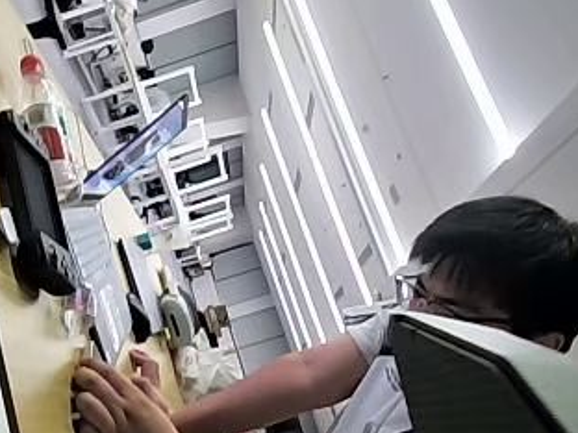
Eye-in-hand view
Query: Answer this for the image: pixel (21,197) closer to the camera than pixel (104,324)? Yes or no?
Result: Yes
Query: How far does pixel (45,396) sit from pixel (565,332)?
Result: 25.3 inches
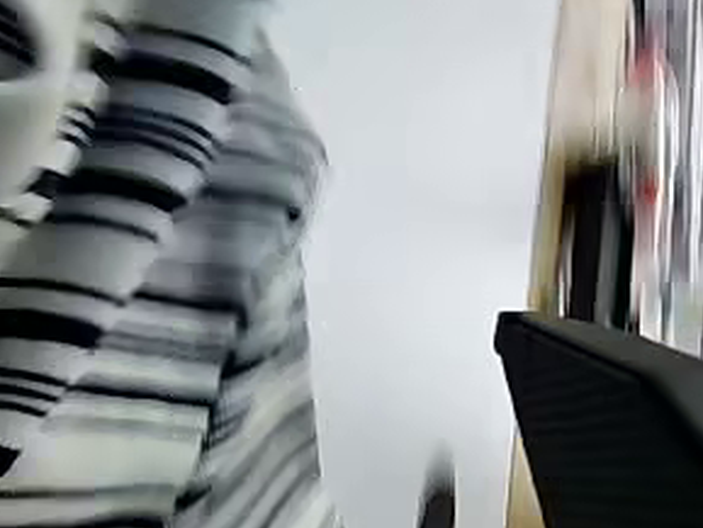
Query: Answer this for the image: pixel (57,249) closer to the camera than pixel (256,210)? Yes or no?
Result: Yes
Query: How far does pixel (166,8) sit from pixel (100,130)?
Result: 0.9 inches
